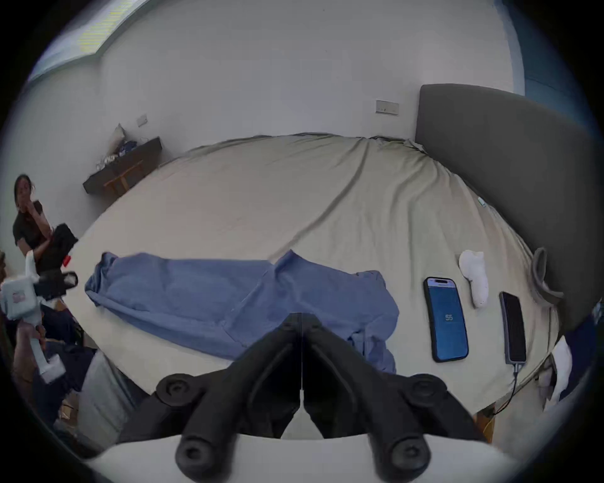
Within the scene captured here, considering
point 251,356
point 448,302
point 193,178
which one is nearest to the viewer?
point 251,356

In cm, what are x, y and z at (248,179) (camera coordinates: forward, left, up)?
(60.6, 19.2, 22.8)

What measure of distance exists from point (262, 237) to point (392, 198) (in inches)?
14.79

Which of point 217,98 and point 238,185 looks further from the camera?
point 217,98

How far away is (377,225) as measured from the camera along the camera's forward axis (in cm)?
38.0

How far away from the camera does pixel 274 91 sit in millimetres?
973

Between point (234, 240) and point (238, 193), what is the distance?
22.1 cm

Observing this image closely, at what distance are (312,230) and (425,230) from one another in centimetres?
27.4

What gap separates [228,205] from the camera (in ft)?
1.564

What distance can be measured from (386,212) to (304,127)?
1.096 m

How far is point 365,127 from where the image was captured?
1.100 metres

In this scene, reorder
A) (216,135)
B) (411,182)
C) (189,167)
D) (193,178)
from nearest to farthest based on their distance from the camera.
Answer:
(411,182) → (193,178) → (189,167) → (216,135)

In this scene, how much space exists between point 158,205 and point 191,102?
1.162 metres

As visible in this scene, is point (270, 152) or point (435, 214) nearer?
point (435, 214)

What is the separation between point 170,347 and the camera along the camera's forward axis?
0.197 m

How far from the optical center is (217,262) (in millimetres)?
317

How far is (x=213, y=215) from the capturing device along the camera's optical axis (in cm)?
44.9

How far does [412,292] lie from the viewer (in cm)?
25.6

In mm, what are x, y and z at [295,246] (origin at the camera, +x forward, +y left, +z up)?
(346, 12, -8)

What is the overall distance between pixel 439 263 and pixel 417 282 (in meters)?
0.081

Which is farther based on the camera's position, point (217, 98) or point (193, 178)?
point (217, 98)

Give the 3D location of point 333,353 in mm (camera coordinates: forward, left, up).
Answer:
(67, -13, -48)

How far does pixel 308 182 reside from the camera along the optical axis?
21.66 inches
